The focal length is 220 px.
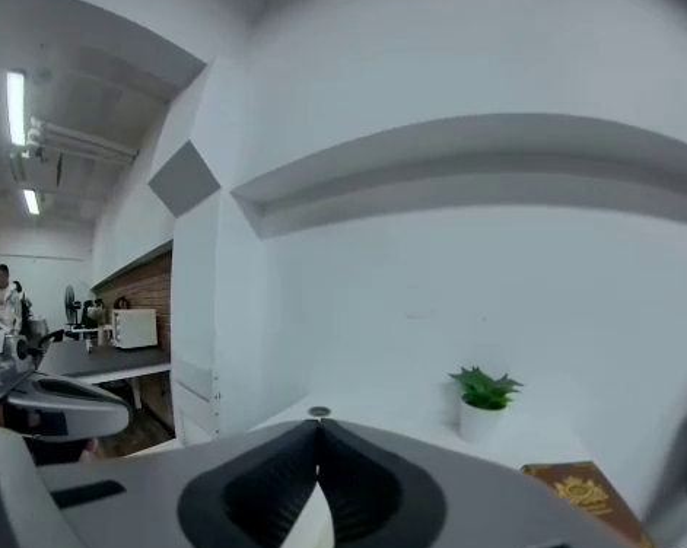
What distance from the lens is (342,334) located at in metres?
0.653

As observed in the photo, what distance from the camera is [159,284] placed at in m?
1.289

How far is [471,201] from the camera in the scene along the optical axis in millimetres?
547

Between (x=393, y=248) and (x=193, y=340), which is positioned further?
(x=193, y=340)

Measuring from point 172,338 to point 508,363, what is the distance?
1.211 m

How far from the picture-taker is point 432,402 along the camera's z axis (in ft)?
1.677

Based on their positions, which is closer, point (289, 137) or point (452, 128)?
point (452, 128)

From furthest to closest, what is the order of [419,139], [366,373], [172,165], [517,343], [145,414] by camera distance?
[145,414]
[172,165]
[366,373]
[419,139]
[517,343]

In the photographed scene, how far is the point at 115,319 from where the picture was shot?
3.237 feet

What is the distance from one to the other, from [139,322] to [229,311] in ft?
3.391

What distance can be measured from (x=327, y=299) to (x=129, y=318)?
1374 millimetres

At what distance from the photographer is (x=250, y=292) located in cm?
78.4

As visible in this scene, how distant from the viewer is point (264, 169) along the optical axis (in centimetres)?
66.0

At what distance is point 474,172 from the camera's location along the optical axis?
55.0cm

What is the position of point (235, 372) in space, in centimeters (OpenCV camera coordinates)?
(-38.5, 34.6, 67.6)

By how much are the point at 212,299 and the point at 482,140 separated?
0.908m

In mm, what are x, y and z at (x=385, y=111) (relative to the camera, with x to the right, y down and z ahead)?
(111, -406, 503)

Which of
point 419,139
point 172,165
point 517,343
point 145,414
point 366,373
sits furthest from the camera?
point 145,414

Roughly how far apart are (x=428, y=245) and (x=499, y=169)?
11.42 inches

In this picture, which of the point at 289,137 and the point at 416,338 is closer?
the point at 416,338

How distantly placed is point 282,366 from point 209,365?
0.855ft

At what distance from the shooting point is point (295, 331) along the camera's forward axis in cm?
72.7

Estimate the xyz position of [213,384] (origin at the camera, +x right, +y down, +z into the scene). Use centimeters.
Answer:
(-41.8, 34.7, 57.8)
